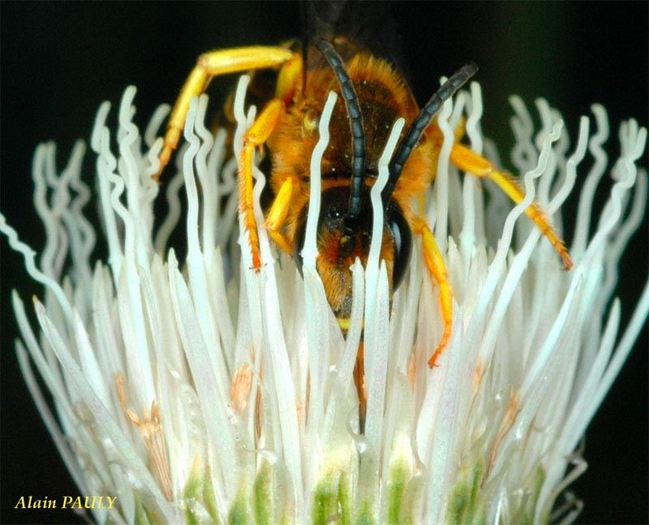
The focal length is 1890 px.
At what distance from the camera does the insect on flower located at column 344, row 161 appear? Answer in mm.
51 mm

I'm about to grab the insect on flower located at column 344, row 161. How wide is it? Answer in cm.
1.1 cm

